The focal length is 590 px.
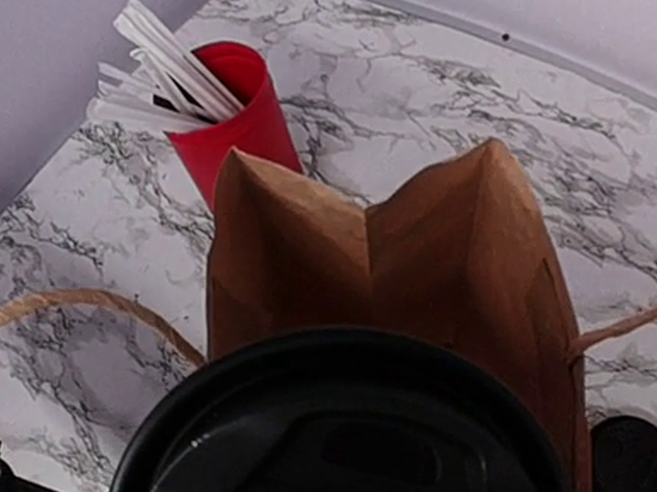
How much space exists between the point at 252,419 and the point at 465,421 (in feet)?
0.114

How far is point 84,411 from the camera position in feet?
1.680

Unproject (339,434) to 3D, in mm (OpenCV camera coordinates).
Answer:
(2, 31, 92)

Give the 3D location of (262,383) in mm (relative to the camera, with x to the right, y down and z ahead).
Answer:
(-11, 23, 97)

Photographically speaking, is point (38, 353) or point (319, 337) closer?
point (319, 337)

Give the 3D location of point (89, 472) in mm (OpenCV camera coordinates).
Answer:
(-219, 206, 481)

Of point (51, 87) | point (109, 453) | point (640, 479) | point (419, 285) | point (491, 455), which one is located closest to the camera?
point (491, 455)

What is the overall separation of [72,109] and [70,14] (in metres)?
0.133

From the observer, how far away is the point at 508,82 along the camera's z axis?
63.2 centimetres

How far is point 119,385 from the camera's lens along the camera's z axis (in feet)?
1.705

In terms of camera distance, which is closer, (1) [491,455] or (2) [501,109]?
(1) [491,455]

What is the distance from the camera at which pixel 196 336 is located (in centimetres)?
53.6

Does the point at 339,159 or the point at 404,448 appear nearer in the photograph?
the point at 404,448

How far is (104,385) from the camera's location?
1.713ft

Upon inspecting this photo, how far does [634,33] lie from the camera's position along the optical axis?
566mm

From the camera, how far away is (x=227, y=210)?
220 millimetres

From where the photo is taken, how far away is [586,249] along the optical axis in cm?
51.8

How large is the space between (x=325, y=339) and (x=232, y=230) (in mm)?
130

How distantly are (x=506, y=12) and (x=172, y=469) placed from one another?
70.2 centimetres

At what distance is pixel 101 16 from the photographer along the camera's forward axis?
70.9cm

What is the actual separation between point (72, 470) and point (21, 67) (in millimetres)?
482

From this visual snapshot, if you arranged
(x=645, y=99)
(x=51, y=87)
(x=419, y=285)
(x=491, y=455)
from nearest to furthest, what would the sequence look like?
(x=491, y=455), (x=419, y=285), (x=645, y=99), (x=51, y=87)

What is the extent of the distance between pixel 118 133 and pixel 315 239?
534 millimetres
